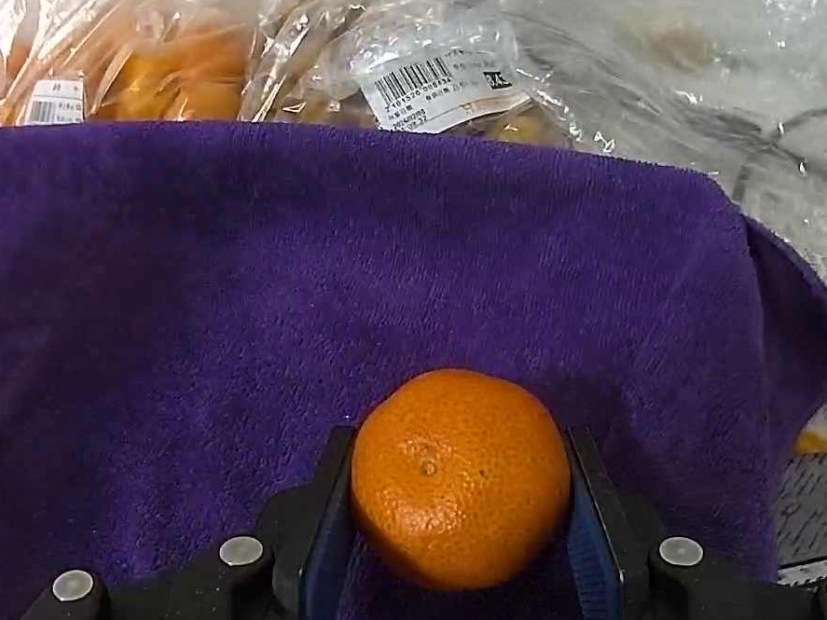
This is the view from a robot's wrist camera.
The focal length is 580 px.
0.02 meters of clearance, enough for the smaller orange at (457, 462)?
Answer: no
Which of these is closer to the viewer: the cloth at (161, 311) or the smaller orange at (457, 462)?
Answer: the smaller orange
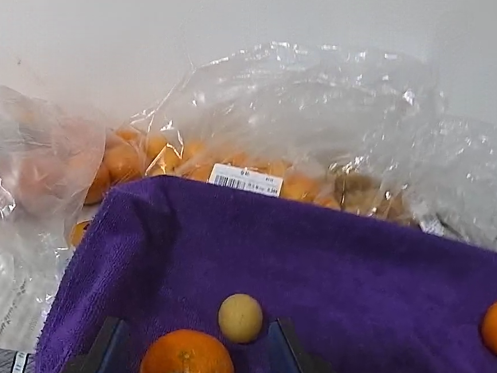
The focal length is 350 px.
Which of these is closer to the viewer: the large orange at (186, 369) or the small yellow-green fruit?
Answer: the large orange
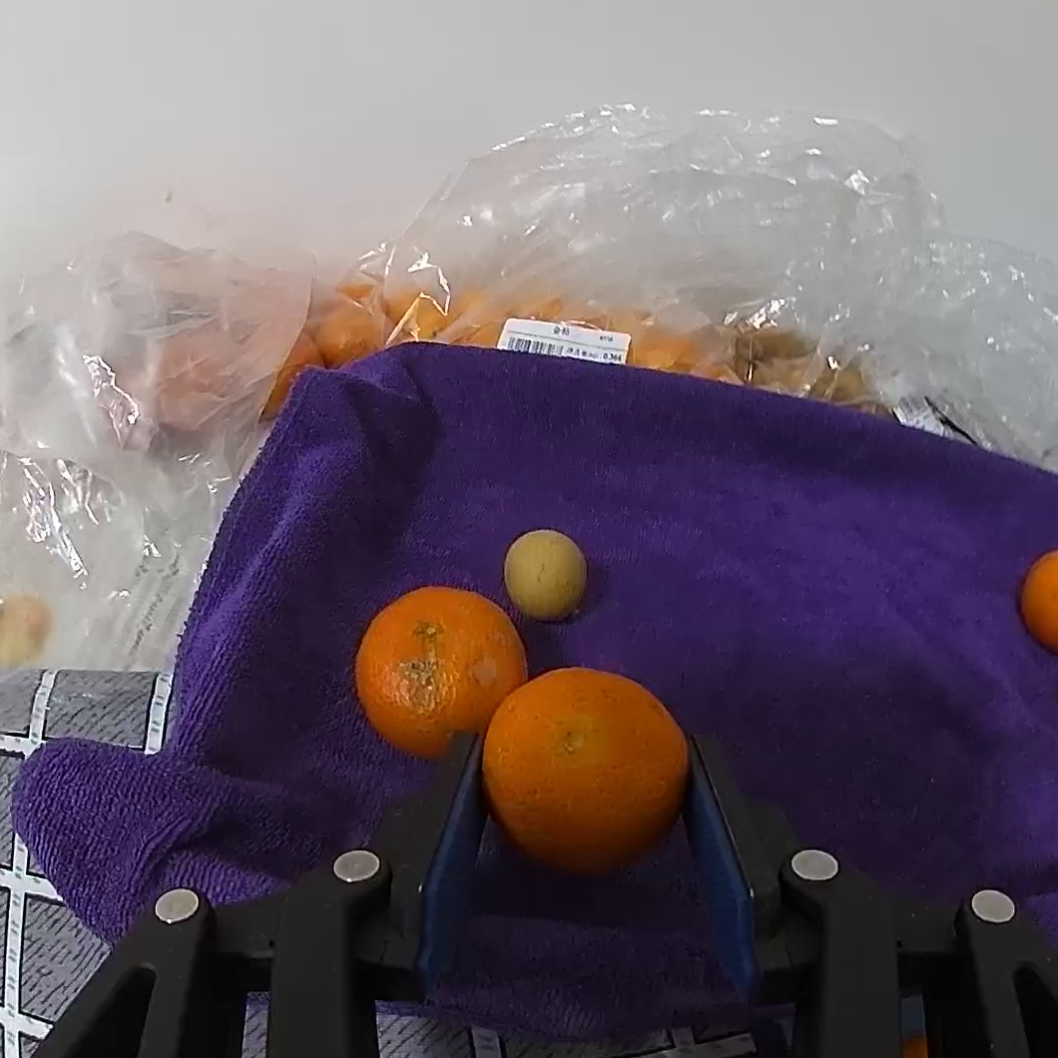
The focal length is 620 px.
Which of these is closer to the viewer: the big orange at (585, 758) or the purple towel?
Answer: the big orange
